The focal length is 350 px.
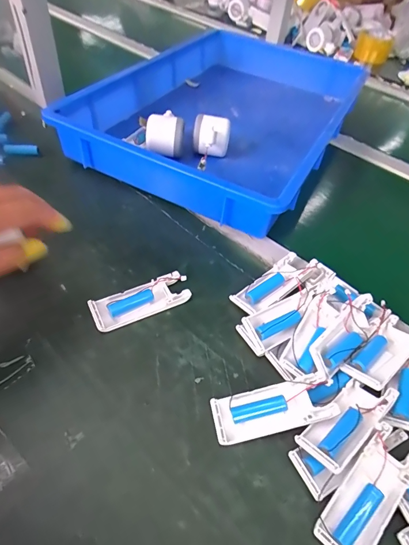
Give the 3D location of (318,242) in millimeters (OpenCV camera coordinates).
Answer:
(267, -71, 824)

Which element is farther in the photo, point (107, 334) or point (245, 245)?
point (245, 245)

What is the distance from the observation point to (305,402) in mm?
314

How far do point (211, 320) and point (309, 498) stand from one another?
18.2cm

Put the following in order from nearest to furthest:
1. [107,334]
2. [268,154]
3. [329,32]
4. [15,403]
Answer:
1. [15,403]
2. [107,334]
3. [268,154]
4. [329,32]

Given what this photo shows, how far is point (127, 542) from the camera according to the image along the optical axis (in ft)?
0.836

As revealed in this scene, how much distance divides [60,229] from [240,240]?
229 millimetres

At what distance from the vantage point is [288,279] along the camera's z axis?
16.26 inches

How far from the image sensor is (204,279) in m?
0.422

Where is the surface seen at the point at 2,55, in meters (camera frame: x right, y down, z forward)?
(-0.447, -0.479, 0.776)

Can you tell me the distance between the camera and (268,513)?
27.6 centimetres

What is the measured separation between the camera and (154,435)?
12.08 inches

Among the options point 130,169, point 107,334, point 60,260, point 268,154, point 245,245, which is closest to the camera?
point 107,334

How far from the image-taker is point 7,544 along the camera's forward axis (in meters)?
0.248

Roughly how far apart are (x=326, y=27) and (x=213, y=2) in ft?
1.374

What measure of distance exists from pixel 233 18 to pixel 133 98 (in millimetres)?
654

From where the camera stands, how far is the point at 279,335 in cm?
36.0

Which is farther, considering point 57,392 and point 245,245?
point 245,245

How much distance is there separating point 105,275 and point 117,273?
1.4cm

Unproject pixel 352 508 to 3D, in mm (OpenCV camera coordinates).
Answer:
(114, 183, 272)

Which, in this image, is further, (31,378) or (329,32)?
(329,32)

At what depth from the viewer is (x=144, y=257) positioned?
1.446 feet

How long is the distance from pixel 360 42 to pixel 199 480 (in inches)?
43.75
